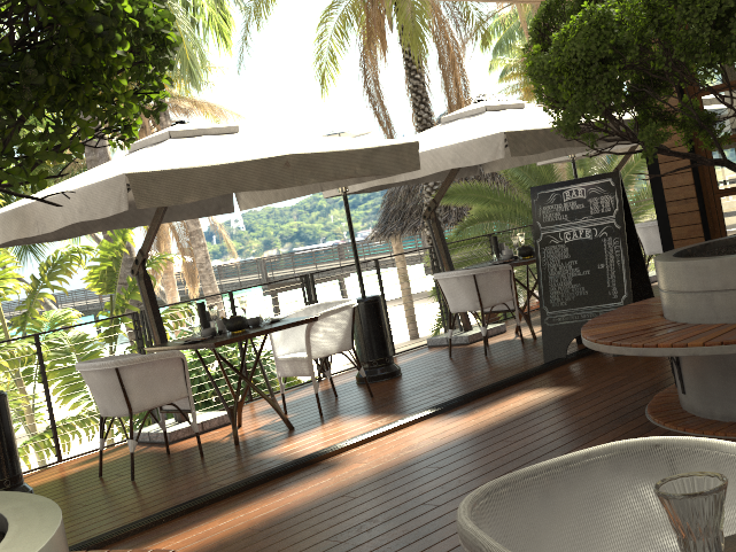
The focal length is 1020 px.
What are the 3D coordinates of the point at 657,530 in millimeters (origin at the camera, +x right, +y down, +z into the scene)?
(589, 518, 2067)

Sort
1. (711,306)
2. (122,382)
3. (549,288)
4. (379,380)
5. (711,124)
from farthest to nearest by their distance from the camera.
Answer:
(379,380)
(549,288)
(122,382)
(711,124)
(711,306)

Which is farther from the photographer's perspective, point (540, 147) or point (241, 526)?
point (540, 147)

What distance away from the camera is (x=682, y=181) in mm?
8839

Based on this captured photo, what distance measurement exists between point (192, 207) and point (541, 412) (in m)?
3.96

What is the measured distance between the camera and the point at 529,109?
31.6 ft

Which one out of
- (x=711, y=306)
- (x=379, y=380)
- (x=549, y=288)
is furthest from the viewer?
(x=379, y=380)

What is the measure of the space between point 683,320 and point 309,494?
2.16 meters

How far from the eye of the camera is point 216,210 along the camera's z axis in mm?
9048

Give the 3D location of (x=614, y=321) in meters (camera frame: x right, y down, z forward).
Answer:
(1.42, 0.26, 5.79)

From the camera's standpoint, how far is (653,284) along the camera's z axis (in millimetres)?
12135

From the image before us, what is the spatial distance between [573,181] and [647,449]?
6.14 metres

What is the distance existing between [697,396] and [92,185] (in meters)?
3.65

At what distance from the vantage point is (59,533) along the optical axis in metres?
2.10

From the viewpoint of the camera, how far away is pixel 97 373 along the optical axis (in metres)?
6.70

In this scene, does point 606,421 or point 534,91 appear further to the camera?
point 606,421

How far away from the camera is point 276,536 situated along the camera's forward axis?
478cm

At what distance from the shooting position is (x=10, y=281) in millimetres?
12075

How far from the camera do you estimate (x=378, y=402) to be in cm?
777

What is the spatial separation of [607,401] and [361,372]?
2.33 m

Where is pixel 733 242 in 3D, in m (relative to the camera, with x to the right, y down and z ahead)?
(2.23, -0.20, 6.10)

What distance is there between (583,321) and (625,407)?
78.2 inches

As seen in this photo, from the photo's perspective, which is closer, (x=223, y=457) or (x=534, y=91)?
(x=534, y=91)
